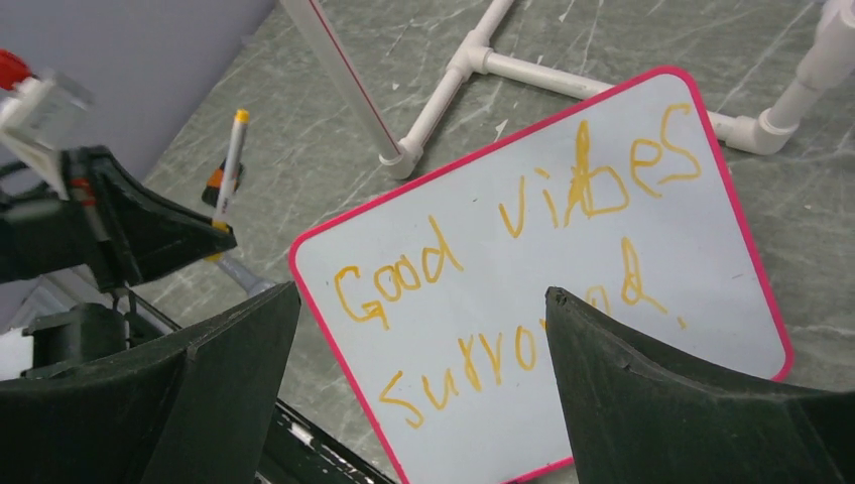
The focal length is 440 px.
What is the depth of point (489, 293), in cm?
36.0
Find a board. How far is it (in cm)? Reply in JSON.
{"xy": [589, 207], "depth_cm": 34.5}
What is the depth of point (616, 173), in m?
0.340
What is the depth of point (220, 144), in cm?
68.0
